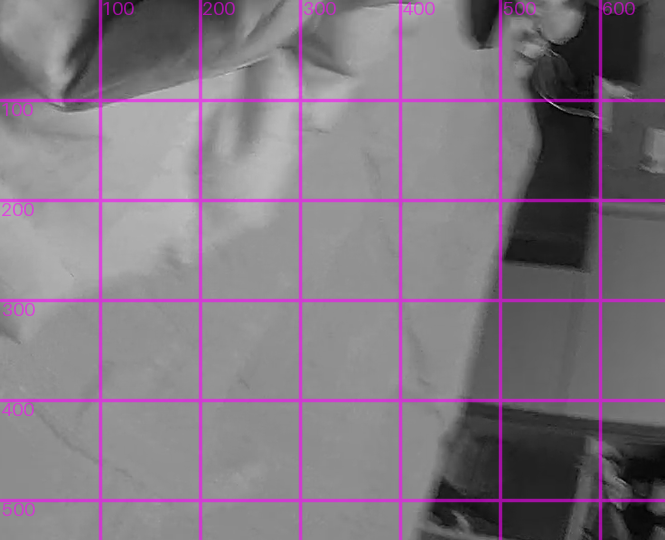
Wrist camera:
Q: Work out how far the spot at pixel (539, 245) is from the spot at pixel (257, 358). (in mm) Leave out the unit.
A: 959
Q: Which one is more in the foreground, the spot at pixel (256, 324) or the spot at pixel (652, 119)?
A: spot at pixel (256, 324)
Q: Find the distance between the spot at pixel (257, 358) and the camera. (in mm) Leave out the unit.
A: 344
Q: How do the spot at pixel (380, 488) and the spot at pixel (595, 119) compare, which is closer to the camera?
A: spot at pixel (380, 488)
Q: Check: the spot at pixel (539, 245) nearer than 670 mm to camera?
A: no
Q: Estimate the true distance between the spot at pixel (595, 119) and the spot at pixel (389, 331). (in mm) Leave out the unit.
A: 1203
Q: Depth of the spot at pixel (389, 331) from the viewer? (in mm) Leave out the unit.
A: 566
